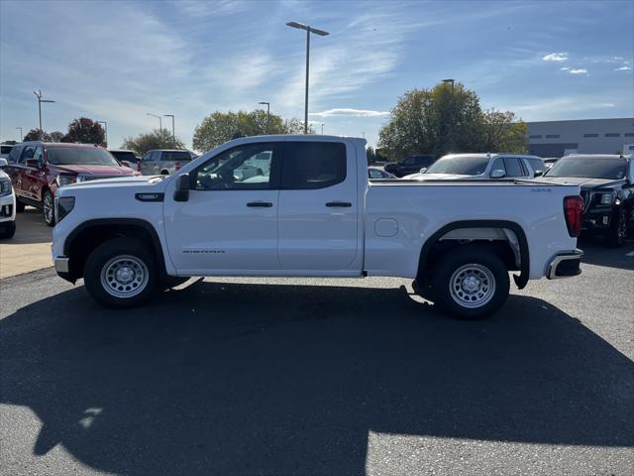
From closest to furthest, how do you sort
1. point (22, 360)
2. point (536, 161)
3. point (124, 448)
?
1. point (124, 448)
2. point (22, 360)
3. point (536, 161)

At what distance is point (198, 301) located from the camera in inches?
244

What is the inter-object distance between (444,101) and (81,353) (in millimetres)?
40947

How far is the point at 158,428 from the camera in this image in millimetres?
3354

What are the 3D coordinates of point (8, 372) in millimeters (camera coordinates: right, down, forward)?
(-2548, 1108, 4188)

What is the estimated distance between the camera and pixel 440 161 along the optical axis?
45.4 ft

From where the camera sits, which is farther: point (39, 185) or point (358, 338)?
point (39, 185)

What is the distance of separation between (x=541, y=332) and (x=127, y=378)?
4.02m

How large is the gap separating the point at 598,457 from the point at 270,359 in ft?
8.38

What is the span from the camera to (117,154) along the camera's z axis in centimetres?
2766

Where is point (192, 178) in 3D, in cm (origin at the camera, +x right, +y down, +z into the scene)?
(-136, -65, 554)

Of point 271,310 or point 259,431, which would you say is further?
point 271,310

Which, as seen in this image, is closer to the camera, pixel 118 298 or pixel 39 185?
pixel 118 298

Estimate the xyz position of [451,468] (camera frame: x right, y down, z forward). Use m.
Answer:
(0.78, 1.35, 2.96)

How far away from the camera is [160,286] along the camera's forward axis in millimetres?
6277

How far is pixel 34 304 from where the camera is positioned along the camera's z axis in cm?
607

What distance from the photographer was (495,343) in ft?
16.1

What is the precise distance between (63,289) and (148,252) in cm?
192

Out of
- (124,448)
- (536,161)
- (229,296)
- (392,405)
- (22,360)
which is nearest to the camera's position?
(124,448)

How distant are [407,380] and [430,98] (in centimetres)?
4215

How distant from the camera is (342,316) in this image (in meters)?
5.66

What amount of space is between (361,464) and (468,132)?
40647 mm

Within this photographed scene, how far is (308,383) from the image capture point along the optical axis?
4.02 m
